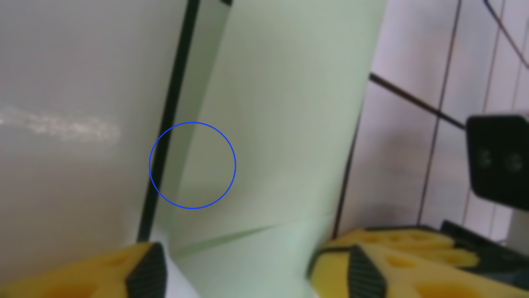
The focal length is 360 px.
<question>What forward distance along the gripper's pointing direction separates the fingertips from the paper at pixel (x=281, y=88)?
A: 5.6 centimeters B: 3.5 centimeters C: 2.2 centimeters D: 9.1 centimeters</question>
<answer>A</answer>
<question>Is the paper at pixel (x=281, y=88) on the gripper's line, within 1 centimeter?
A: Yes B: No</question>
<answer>B</answer>
